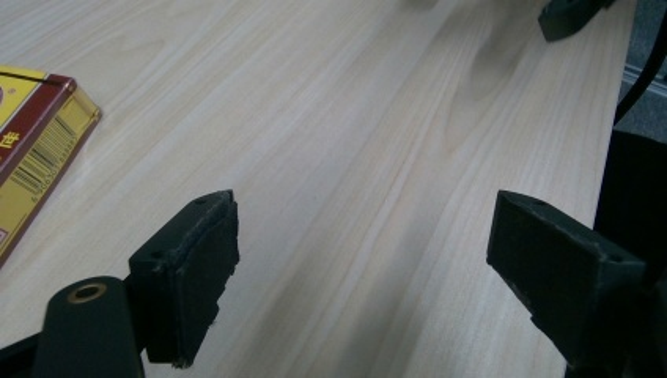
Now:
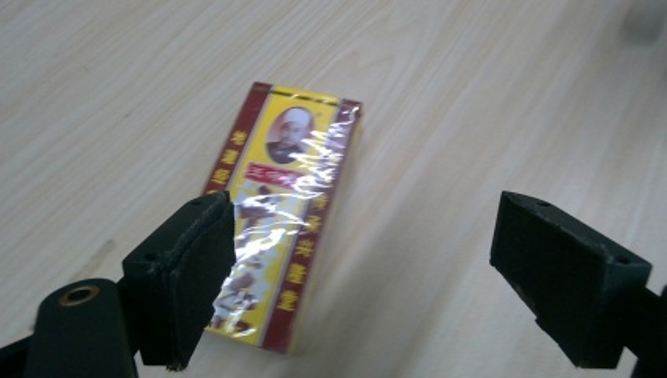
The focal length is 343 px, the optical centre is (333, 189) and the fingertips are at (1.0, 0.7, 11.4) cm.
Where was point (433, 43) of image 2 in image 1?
[213, 26]
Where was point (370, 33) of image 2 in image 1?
[145, 18]
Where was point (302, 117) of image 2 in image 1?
out of view
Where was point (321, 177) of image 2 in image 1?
out of view
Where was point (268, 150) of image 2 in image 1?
out of view
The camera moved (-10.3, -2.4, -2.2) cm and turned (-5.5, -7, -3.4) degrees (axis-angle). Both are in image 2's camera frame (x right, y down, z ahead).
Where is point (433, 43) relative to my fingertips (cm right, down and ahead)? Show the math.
Match in image 1: (213, 26)
Lens distortion: small
With the camera's turn undone = (213, 26) rotated by (5.5, 7, 3.4) degrees = (264, -16)
Disparity in x = 264 - 433 = -169 px
Pixels from centre = 264 - 333 = -69 px
Depth = (focal length * move right - pixels from centre * move ahead) / disparity = (343 * (-10.3) - (-69) * (-2.2)) / (-169) = (-3532.9 - 151.8) / (-169) = -3684.7 / (-169) = 21.8 cm
Right of the camera = (x - centre x) * depth / focal length = (433 - 333) * 21.8 / 343 = 6.4 cm
Down from the camera = (y - centre y) * depth / focal length = (43 - 189) * 21.8 / 343 = -9.3 cm
Offset = (right, down, depth) - fingertips = (6.4, -9.3, 21.8) - (1.0, 0.7, 11.4) = (5.4, -10.0, 10.4) cm
Would closing now pinch that exact spot? no
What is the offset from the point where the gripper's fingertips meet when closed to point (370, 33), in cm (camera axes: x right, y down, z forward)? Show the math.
Match in image 1: (145, 18)
Lens distortion: small
With the camera's turn undone = (145, 18) rotated by (5.5, 7, 3.4) degrees = (199, -24)
Disparity in x = 199 - 370 = -171 px
Pixels from centre = 199 - 333 = -134 px
Depth = (focal length * move right - pixels from centre * move ahead) / disparity = (343 * (-10.3) - (-134) * (-2.2)) / (-171) = (-3532.9 - 294.8) / (-171) = -3827.7 / (-171) = 22.4 cm
Right of the camera = (x - centre x) * depth / focal length = (370 - 333) * 22.4 / 343 = 2.4 cm
Down from the camera = (y - centre y) * depth / focal length = (33 - 189) * 22.4 / 343 = -10.2 cm
Offset = (right, down, depth) - fingertips = (2.4, -10.2, 22.4) - (1.0, 0.7, 11.4) = (1.4, -10.9, 11.0) cm
Would closing now pinch that exact spot? no
